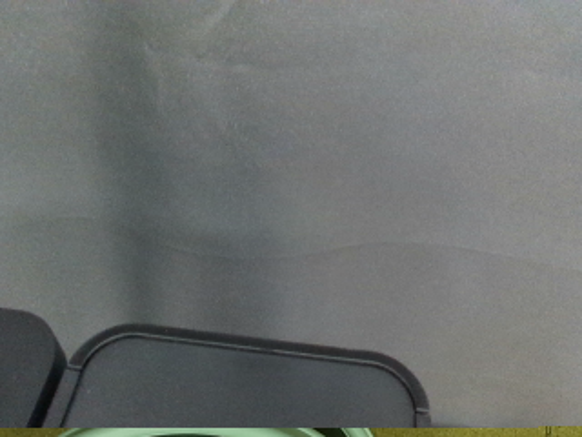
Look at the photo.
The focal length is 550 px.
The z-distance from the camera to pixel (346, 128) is 30.7 centimeters.
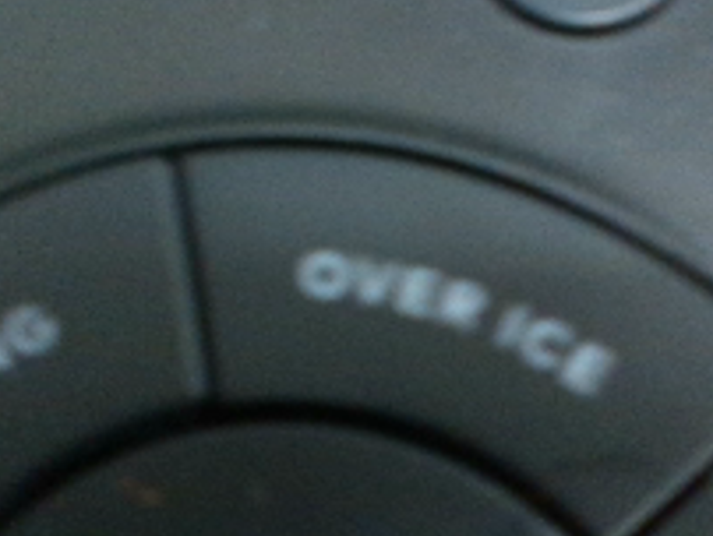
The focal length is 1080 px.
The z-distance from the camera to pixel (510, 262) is 5.3 centimeters.
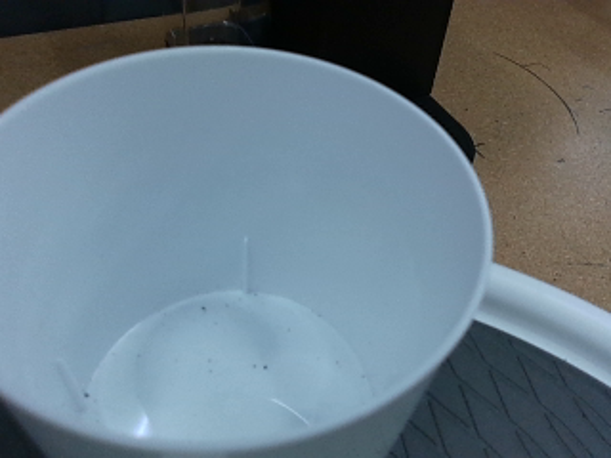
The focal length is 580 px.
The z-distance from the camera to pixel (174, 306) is 14.5 centimeters.
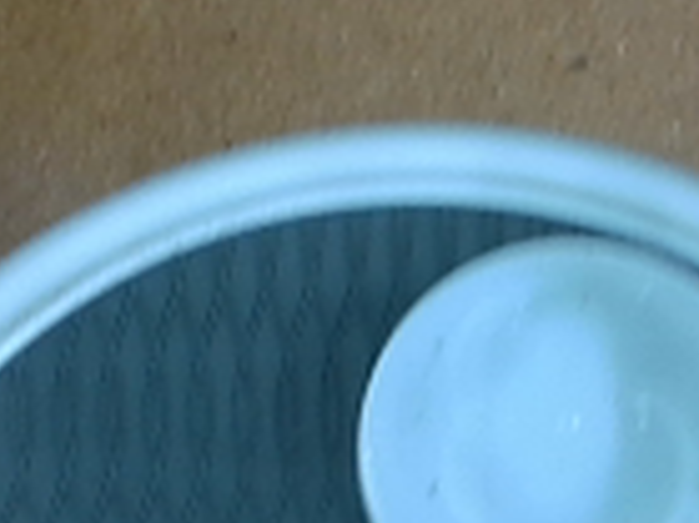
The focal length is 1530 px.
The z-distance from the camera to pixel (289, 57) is 53.3 centimeters.
